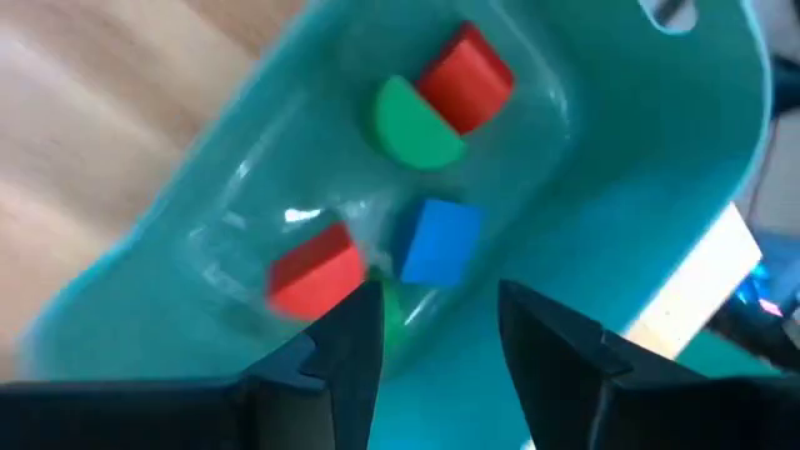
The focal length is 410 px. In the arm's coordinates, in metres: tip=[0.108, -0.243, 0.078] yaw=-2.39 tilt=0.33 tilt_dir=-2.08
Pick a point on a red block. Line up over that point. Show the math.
Red block: at (465, 85)
Going straight down, the gripper lands at: (372, 220)
Error right in the image ≈ 0.036 m
Error up in the image ≈ 0.059 m
Image right, in the arm's axes = (cos(yaw), sin(yaw)) = (cos(-2.39), sin(-2.39)) = (-0.731, -0.683)
Image up, in the arm's axes = (-sin(yaw), cos(yaw)) = (0.683, -0.731)
Move = error right * image right + error up * image up = 0.036 * (-0.731, -0.683) + 0.059 * (0.683, -0.731) = (0.014, -0.068) m
Target = tip + move = (0.108, -0.243) + (0.014, -0.068) = (0.122, -0.311) m
Distance to move = sqrt(0.014^2 + (-0.068)^2) = 0.069 m
Already lined up (within 0.02 m)? 0.069 >= 0.02, so no
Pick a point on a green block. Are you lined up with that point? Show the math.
Green block: at (420, 141)
Going straight down, the gripper lands at: (372, 220)
Error right in the image ≈ 0.012 m
Error up in the image ≈ 0.036 m
Image right, in the arm's axes = (cos(yaw), sin(yaw)) = (cos(-2.39), sin(-2.39)) = (-0.731, -0.683)
Image up, in the arm's axes = (-sin(yaw), cos(yaw)) = (0.683, -0.731)
Move = error right * image right + error up * image up = 0.012 * (-0.731, -0.683) + 0.036 * (0.683, -0.731) = (0.016, -0.035) m
Target = tip + move = (0.108, -0.243) + (0.016, -0.035) = (0.124, -0.278) m
Distance to move = sqrt(0.016^2 + (-0.035)^2) = 0.038 m
Lined up (within 0.02 m)? 0.038 >= 0.02, so no
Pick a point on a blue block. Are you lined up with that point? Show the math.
Blue block: at (443, 243)
Going straight down, the gripper lands at: (372, 220)
Error right in the image ≈ 0.027 m
Error up in the image ≈ -0.008 m
Image right, in the arm's axes = (cos(yaw), sin(yaw)) = (cos(-2.39), sin(-2.39)) = (-0.731, -0.683)
Image up, in the arm's axes = (-sin(yaw), cos(yaw)) = (0.683, -0.731)
Move = error right * image right + error up * image up = 0.027 * (-0.731, -0.683) + (-0.008) * (0.683, -0.731) = (-0.025, -0.013) m
Target = tip + move = (0.108, -0.243) + (-0.025, -0.013) = (0.083, -0.256) m
Distance to move = sqrt((-0.025)^2 + (-0.013)^2) = 0.028 m
Lined up (within 0.02 m)? 0.028 >= 0.02, so no
